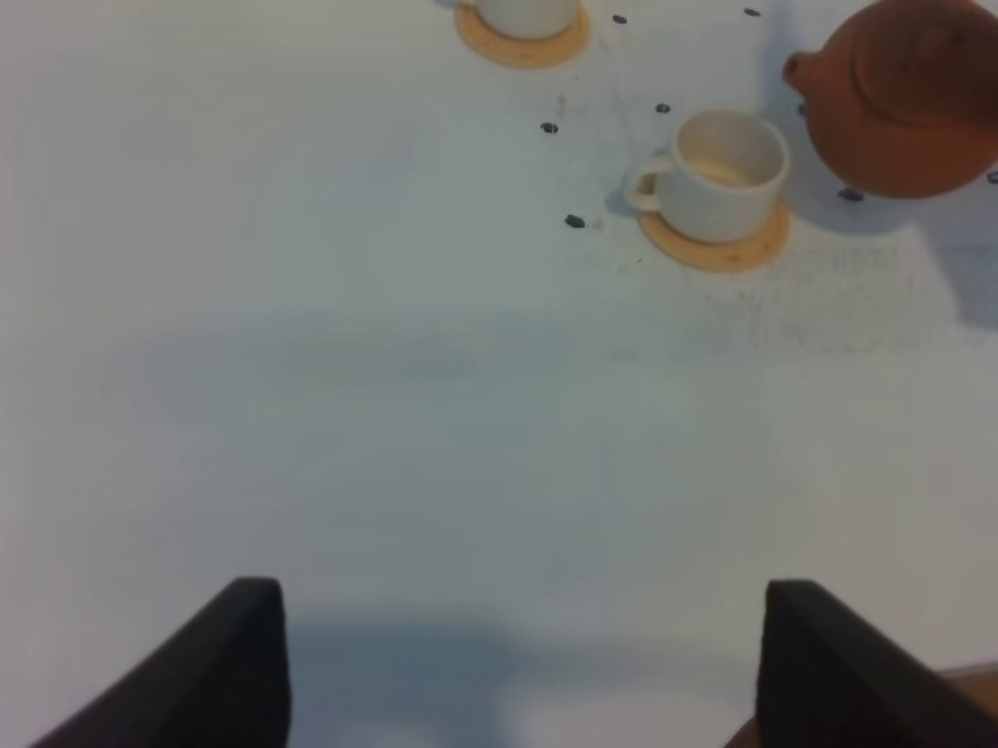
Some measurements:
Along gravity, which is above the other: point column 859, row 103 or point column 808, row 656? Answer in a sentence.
The one that's higher is point column 808, row 656.
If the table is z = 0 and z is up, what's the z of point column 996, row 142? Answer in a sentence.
Point column 996, row 142 is 77 mm above the table.
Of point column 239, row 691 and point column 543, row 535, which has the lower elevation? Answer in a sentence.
Of point column 239, row 691 and point column 543, row 535, point column 543, row 535 is lower.
